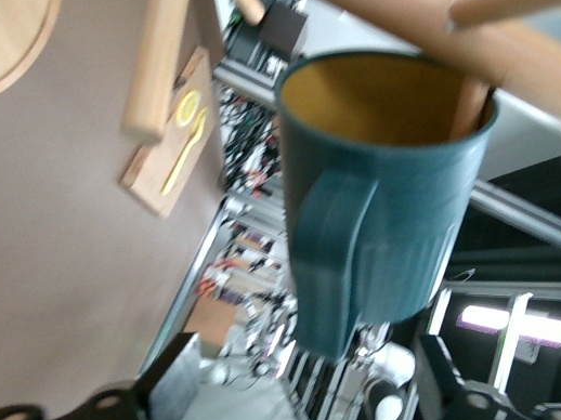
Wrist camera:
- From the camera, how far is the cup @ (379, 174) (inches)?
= 5.3
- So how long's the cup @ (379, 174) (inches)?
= 4.4
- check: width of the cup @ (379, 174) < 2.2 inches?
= No.
